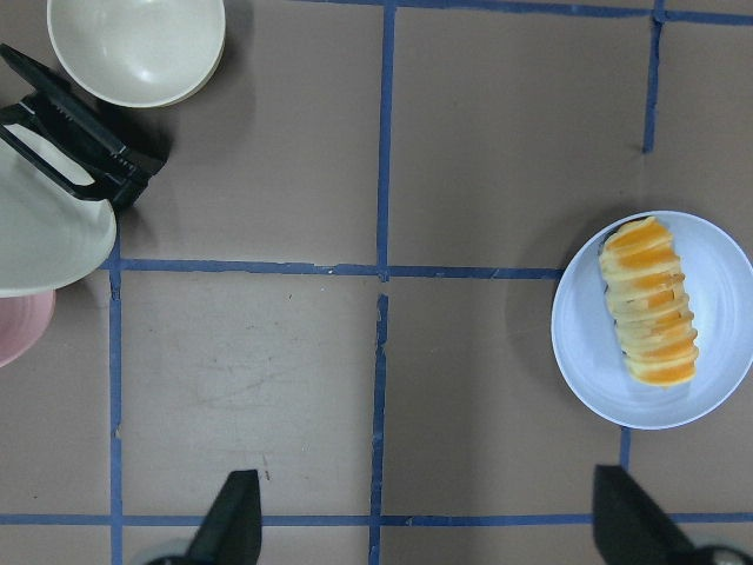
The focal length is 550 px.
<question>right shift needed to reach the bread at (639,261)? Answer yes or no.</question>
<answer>Yes</answer>
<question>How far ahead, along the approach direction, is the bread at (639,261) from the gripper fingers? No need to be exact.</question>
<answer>~32cm</answer>
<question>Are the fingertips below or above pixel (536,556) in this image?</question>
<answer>Above</answer>
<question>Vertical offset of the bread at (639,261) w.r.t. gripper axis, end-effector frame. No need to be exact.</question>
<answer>4cm up</answer>
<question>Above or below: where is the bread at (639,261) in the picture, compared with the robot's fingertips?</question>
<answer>Above</answer>
